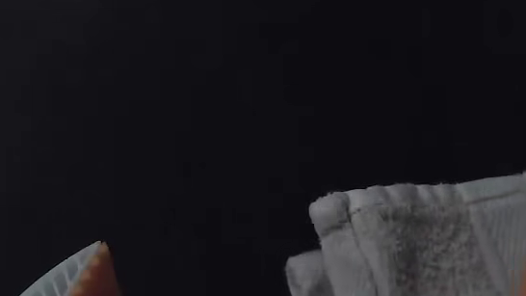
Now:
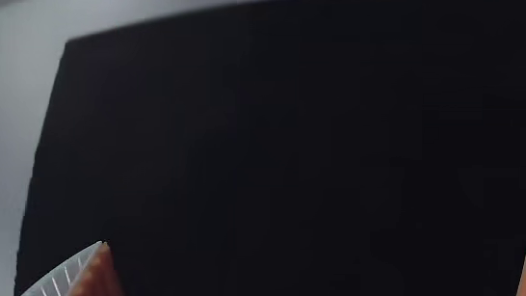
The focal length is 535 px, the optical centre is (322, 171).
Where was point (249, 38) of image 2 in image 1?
out of view
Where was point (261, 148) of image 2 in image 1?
out of view
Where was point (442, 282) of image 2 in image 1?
out of view
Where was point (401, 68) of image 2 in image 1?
out of view
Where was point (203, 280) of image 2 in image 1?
out of view
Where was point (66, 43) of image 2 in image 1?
out of view
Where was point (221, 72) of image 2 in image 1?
out of view
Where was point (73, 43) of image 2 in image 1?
out of view
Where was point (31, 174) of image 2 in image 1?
out of view
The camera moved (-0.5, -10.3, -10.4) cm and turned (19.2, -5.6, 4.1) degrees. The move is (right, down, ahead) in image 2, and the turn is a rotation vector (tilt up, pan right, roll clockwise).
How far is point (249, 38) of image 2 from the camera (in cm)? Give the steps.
In image 1: out of view, so can't triangulate
Depth by eye ~ 62.4 cm
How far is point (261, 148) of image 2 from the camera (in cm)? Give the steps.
In image 1: out of view, so can't triangulate
Depth by eye ~ 49.3 cm
